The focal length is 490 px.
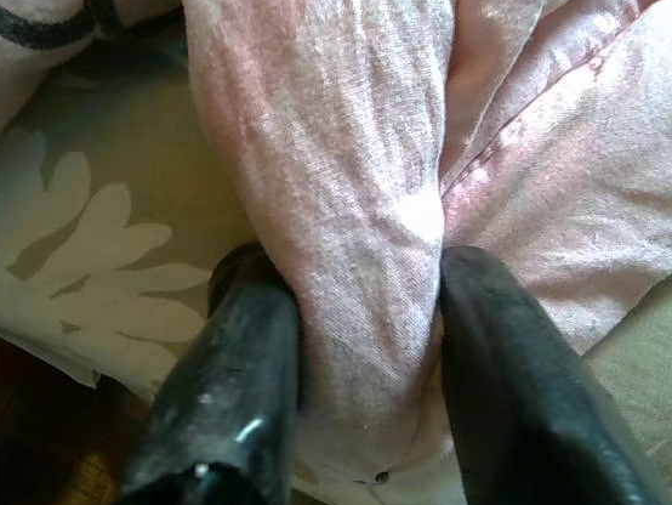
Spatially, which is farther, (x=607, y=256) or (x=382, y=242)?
(x=607, y=256)

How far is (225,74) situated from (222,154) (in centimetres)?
1.2

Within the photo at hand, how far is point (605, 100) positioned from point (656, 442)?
0.08 m

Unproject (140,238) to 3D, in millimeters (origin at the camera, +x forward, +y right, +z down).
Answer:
(108, -44, -3)

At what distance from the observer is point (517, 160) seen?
100 mm

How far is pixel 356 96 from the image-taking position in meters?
0.07

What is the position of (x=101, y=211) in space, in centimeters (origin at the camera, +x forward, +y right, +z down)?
(11.0, -5.4, -0.9)

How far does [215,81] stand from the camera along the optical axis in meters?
0.07

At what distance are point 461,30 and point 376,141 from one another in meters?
0.03

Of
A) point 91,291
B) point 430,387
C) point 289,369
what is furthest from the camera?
point 91,291

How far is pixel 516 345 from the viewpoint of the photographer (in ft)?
0.21

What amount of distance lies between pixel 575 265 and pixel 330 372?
0.195 ft

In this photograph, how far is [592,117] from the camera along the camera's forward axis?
0.326 ft

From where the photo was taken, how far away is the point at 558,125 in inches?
3.92

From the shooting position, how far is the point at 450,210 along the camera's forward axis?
0.10m

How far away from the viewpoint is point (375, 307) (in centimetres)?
7.7

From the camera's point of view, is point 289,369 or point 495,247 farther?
point 495,247

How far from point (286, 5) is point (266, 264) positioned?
40 millimetres

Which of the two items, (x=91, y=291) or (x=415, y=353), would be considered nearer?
(x=415, y=353)

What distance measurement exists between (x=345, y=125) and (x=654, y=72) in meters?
0.07

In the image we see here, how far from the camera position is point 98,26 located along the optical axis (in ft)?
0.26

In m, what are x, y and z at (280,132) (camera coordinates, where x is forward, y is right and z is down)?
(0.070, -0.008, -0.017)

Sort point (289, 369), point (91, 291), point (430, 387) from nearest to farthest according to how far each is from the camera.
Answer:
point (289, 369), point (430, 387), point (91, 291)
